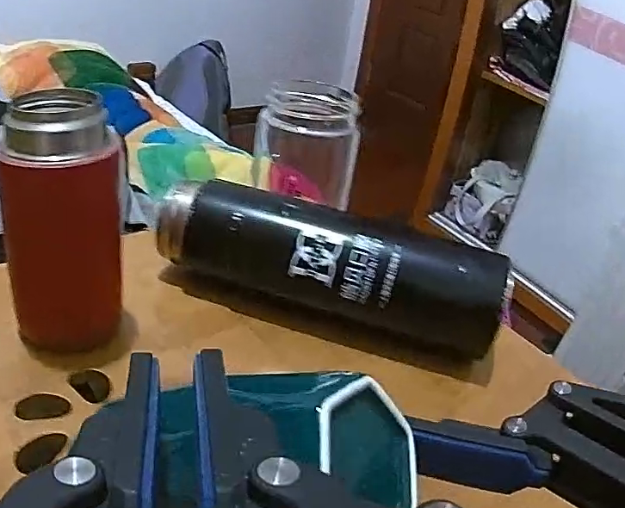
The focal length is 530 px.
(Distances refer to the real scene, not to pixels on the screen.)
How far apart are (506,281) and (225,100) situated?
1735 mm

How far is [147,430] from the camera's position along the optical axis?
8.9 cm

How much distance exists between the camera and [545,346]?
143.2 centimetres

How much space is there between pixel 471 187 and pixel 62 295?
1599 mm

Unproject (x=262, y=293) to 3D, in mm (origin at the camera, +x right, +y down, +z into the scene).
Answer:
(-29, 23, 308)

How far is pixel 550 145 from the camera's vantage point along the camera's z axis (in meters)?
1.37

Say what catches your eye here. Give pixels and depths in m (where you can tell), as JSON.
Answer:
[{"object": "red flask", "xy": [59, 217], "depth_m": 0.211}, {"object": "black flask", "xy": [336, 265], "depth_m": 0.286}, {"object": "cup", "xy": [360, 442], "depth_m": 0.126}, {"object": "clear jar", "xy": [306, 145]}]

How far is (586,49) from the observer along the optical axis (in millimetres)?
1205

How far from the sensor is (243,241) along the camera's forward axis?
29.4cm

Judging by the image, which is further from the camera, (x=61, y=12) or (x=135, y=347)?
(x=61, y=12)

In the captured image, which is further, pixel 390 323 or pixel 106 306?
pixel 390 323

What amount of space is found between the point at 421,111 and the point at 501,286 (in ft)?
7.19

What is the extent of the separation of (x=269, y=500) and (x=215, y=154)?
63.4 cm

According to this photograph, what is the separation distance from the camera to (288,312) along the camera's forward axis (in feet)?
1.05

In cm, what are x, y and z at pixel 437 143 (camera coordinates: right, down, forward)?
(40.0, -33.4, 159.8)

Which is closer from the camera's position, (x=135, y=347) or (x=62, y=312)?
(x=62, y=312)

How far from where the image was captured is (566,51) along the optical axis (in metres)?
1.25

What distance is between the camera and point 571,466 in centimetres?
13.7
